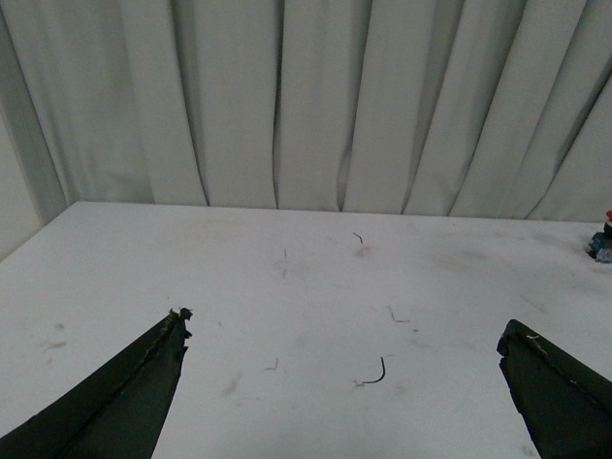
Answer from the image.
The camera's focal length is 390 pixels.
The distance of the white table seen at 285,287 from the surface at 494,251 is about 342 millimetres.
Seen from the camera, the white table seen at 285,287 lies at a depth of 515 millimetres.
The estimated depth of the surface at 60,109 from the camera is 593 millimetres.
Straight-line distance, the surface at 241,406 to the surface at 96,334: 194 millimetres.
